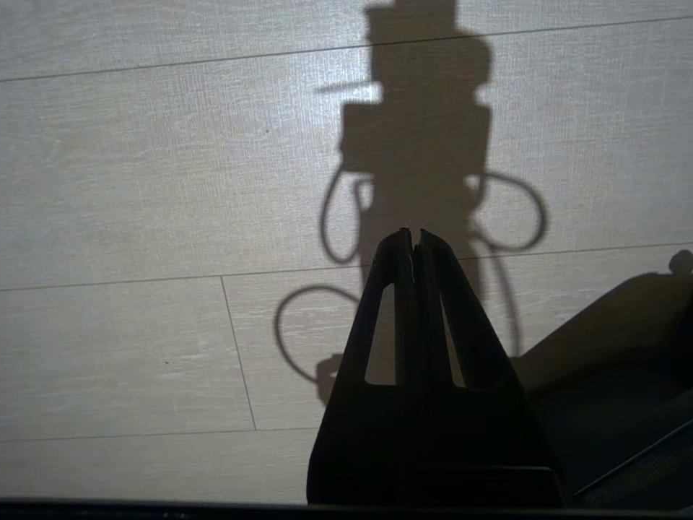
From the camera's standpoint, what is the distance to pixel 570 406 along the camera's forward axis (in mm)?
439

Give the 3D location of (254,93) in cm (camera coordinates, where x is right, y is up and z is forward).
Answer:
(-7.8, 14.2, 40.8)

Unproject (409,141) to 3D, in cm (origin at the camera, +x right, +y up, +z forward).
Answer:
(5.6, 10.4, 41.2)

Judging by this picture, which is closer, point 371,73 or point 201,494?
point 371,73

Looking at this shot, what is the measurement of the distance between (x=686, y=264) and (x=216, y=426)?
0.521 meters

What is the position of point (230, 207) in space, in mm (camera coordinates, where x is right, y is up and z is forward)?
(-107, 49, 446)

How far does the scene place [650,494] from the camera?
26.9cm

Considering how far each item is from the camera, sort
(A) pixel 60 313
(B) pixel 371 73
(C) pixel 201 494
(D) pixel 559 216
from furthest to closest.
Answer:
1. (C) pixel 201 494
2. (A) pixel 60 313
3. (D) pixel 559 216
4. (B) pixel 371 73

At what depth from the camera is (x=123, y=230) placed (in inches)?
18.21

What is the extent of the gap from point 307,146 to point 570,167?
0.235 meters

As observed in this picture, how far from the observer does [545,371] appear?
0.483m

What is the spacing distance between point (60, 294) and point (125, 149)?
175 millimetres

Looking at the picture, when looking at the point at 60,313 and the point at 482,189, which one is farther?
the point at 60,313

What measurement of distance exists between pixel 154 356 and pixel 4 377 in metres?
0.181

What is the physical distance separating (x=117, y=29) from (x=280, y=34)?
0.444ft

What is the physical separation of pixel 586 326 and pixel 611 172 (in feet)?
0.508

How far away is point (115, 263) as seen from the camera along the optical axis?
1.564 ft

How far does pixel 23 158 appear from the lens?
1.463ft

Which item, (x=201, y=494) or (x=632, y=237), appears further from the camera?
(x=201, y=494)

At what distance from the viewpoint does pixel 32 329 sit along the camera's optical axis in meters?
0.515

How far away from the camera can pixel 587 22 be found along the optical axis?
367mm

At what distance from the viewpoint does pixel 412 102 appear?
401 millimetres

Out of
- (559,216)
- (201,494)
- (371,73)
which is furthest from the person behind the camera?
(201,494)
